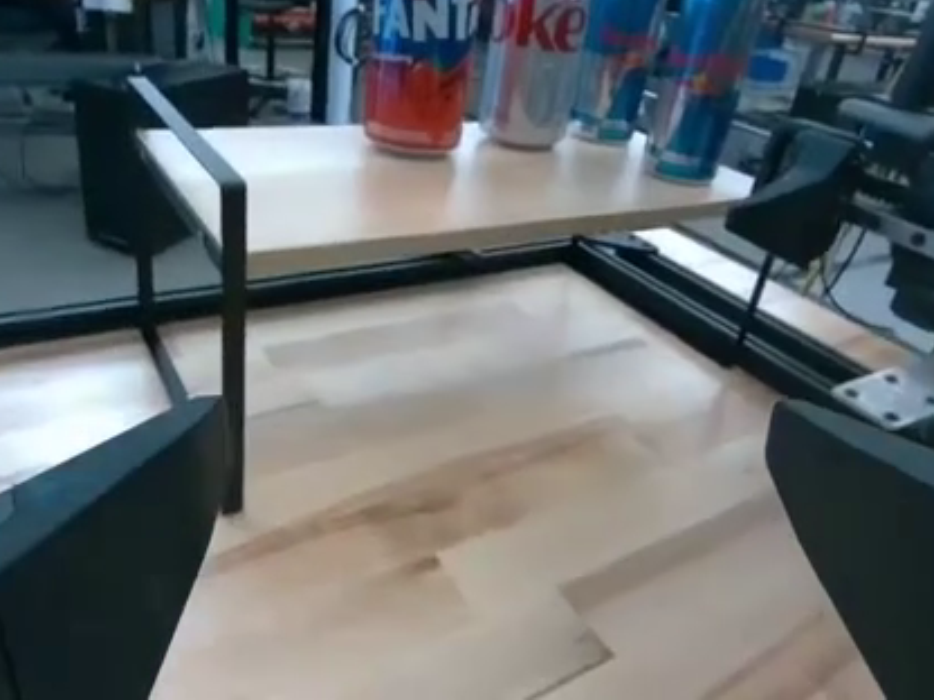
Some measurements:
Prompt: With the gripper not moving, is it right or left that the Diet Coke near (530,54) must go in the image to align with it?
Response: Left

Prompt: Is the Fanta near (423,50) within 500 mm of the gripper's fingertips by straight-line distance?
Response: Yes

